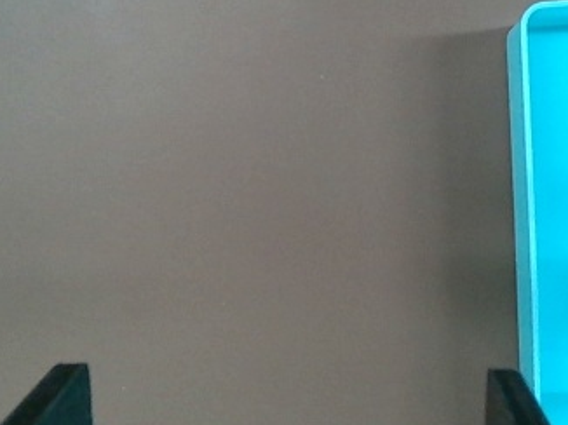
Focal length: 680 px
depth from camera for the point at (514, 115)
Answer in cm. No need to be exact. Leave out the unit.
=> 48
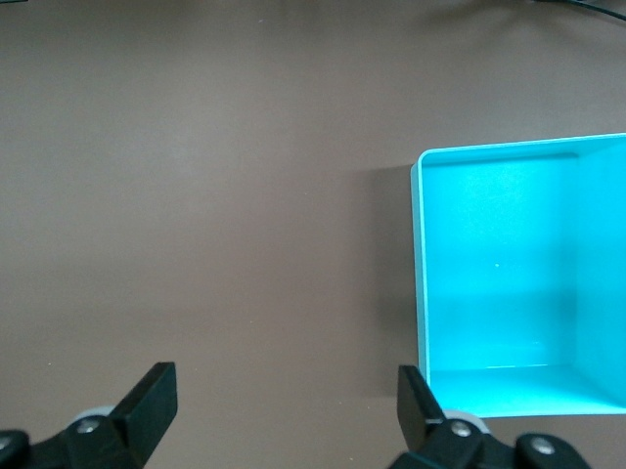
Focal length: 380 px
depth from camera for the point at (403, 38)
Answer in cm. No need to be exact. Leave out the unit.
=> 49
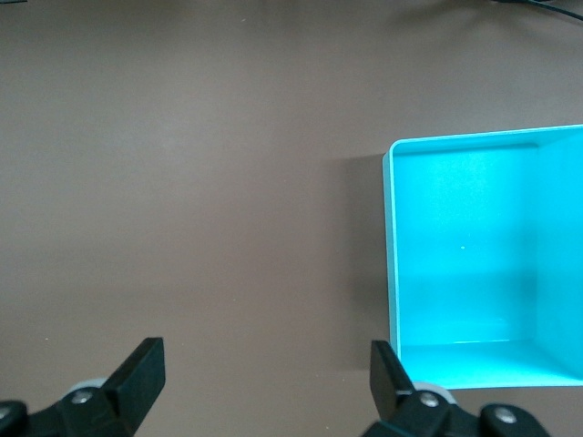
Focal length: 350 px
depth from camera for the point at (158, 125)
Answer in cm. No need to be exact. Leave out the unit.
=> 53
